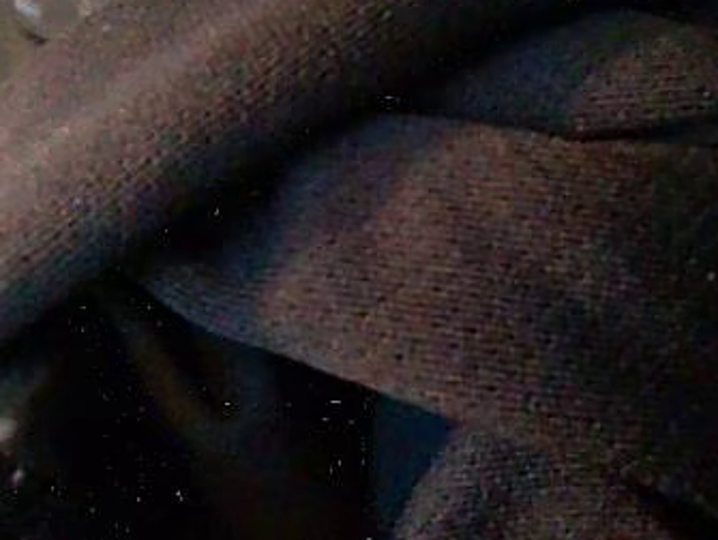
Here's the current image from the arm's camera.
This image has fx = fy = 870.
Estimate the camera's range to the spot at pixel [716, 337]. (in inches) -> 2.4
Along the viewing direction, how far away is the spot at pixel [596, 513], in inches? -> 2.5
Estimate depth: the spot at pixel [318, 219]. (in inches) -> 2.5
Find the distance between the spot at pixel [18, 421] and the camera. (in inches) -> 2.6
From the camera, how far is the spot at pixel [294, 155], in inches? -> 2.5
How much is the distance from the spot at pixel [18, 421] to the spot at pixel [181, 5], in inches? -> 1.5
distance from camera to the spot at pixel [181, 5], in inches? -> 3.0
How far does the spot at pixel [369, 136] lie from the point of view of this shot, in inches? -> 2.5
